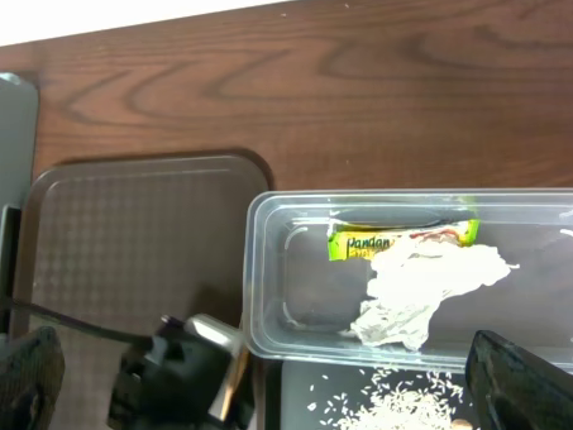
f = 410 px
1. camera to pixel (434, 232) distance pls
Use a full sentence.
The z-distance from the camera to pixel (434, 232) is 38.5 cm.
2. Tell me the distance between the camera and pixel (75, 385). Use a full sentence.
Pixel (75, 385) is at a depth of 43.3 cm.
3. does the camera sit more than 90 cm from pixel (519, 223)
nope
4. I need to know which is nearer the camera, pixel (175, 304) or pixel (328, 350). Use a full sentence.
Comparing how far pixel (175, 304) and pixel (328, 350) are from the camera, the nearer is pixel (328, 350).
5. Find out if pixel (362, 397) is farther than 90 cm from the camera
nope
